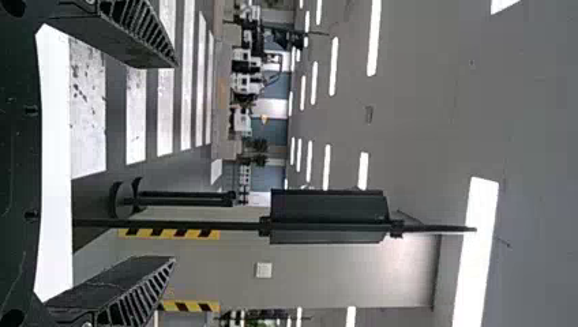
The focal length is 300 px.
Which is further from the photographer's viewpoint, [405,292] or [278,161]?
[278,161]

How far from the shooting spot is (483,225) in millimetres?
2027

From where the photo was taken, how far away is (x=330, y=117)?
638.1 centimetres

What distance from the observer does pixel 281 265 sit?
236.1 cm

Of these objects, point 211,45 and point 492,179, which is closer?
point 492,179

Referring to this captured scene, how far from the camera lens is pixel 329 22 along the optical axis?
6.786 meters

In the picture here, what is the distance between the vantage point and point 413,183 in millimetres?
2983

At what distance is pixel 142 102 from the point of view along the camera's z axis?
8.472 feet

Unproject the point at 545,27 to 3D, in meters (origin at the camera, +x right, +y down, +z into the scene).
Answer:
(1.442, -0.756, 1.649)

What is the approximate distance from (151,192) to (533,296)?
2722 millimetres

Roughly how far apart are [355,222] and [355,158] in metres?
3.190

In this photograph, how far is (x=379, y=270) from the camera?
243.4 cm

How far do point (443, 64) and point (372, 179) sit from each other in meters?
1.858

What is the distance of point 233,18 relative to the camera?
6.756 metres

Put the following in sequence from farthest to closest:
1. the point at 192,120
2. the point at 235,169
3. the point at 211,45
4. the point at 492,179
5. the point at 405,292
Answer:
the point at 235,169 → the point at 211,45 → the point at 192,120 → the point at 405,292 → the point at 492,179

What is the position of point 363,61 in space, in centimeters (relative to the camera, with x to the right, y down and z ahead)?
(113.9, -155.2, 456.1)

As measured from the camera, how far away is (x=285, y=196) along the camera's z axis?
1711mm

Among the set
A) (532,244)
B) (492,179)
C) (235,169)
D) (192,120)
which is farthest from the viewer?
(235,169)

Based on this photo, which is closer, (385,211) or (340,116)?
(385,211)

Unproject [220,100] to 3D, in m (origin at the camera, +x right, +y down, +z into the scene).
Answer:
(-1.540, -1.372, 6.531)

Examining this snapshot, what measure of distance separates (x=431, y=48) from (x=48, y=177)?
305.8cm

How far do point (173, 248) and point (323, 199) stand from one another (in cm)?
130.6

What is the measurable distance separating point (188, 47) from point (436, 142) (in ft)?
10.963
